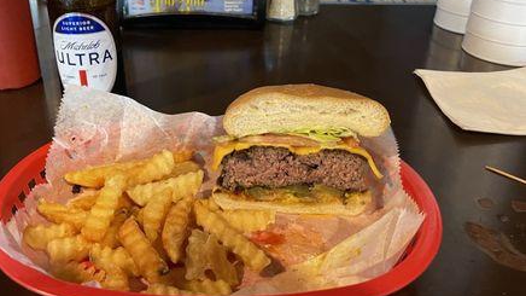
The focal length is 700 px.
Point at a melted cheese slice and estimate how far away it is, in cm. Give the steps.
Location: (293, 149)
Opposite edges: (215, 149), (370, 156)
Apparent span = √((370 − 215)² + (156 − 149)²) = 155 px
True span ≈ 11.7 cm
Distance from the camera = focal length × true span ÷ apparent span = 700 × 11.7 ÷ 155 = 52.8 cm
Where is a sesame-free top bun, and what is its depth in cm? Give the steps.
Location: (303, 111)
Opposite edges: (226, 111), (386, 111)
Apparent span = 386 − 226 = 160 px
True span ≈ 11.9 cm
Distance from the camera = focal length × true span ÷ apparent span = 700 × 11.9 ÷ 160 = 52.1 cm
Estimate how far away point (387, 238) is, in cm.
46.2
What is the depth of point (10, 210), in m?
0.484
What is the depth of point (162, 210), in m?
0.482
